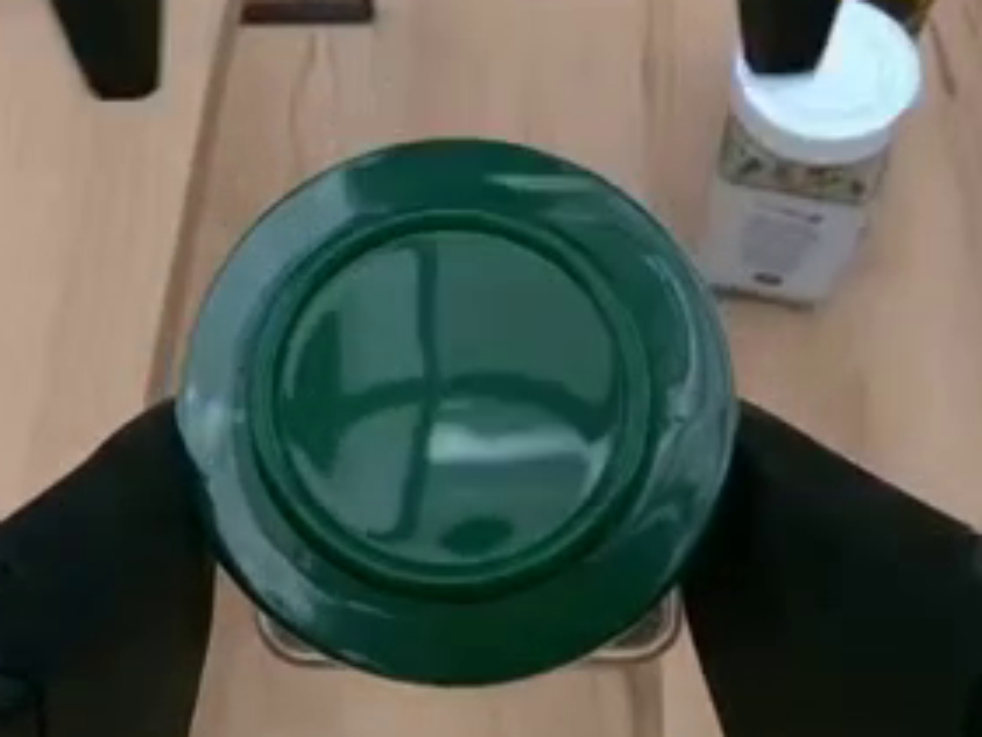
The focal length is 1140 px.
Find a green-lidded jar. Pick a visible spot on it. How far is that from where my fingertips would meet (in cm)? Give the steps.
Where the fingertips would meet: pixel (453, 451), depth: about 11.0 cm
Green-lidded jar: pixel (452, 399), depth: about 8.7 cm
Ahead = object depth - fingertip depth = 8.7 - 11.0 = -2.3 cm
Right of the fingertips: about -0.2 cm
Down from the fingertips: about -0.8 cm
Straight-line distance = sqrt(ahead^2 + right^2 + down^2) = sqrt((-2.3)^2 + (-0.2)^2 + (-0.8)^2) = 2.4 cm
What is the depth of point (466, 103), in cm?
43.2
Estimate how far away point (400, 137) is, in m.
0.430
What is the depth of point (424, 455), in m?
0.085
